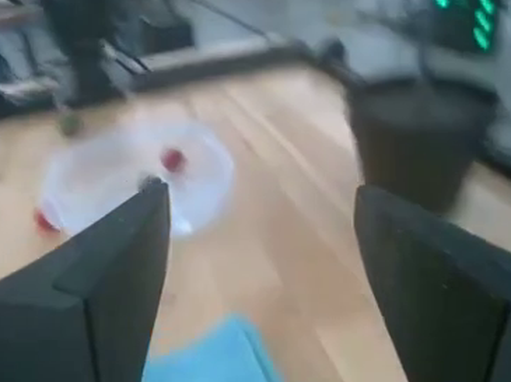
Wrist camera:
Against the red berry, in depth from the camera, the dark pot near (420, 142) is closer.
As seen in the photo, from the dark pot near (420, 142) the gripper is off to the left.
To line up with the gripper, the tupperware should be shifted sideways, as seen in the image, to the right.
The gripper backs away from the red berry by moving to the right.
